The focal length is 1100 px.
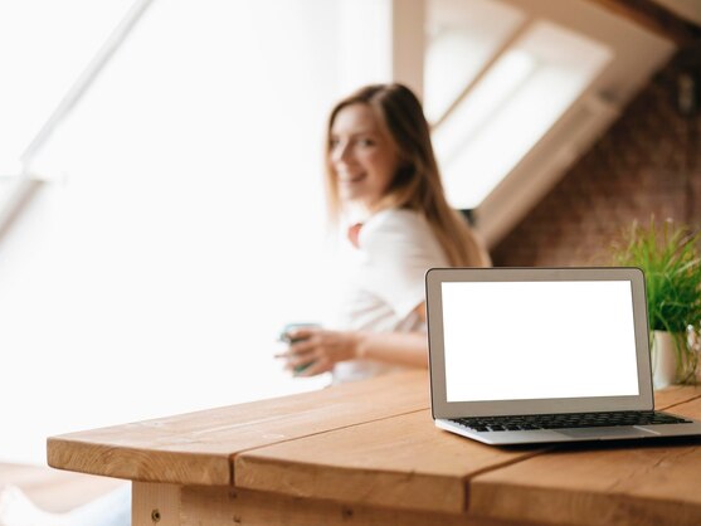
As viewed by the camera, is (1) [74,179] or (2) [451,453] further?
(1) [74,179]

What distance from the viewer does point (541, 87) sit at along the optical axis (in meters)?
6.46

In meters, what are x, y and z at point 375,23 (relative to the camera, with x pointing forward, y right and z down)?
(4.16, 0.10, -0.91)

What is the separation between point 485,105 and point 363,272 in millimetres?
4207

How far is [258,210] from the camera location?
4.45 meters

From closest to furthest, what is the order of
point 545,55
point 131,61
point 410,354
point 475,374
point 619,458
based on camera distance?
point 619,458, point 475,374, point 410,354, point 131,61, point 545,55

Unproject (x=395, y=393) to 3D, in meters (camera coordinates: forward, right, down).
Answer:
(1.92, 0.08, 0.23)

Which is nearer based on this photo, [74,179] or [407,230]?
[407,230]

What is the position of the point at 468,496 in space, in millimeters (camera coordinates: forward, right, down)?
(1141, 123, 243)

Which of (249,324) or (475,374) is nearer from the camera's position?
(475,374)

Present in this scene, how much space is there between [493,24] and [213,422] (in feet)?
13.8

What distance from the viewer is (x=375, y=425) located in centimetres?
151

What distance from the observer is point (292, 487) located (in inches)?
48.6

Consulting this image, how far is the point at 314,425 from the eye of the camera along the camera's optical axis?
4.97 feet

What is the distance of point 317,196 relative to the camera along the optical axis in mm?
4381

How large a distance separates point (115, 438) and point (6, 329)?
3.33m

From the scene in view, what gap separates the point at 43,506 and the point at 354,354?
205 centimetres

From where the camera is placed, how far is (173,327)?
14.9 ft

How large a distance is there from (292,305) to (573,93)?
2.77m

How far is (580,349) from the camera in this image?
1512 millimetres

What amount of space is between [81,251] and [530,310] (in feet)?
10.8

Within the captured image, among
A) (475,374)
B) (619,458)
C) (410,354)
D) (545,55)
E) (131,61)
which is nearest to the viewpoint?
(619,458)

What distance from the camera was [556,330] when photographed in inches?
59.9
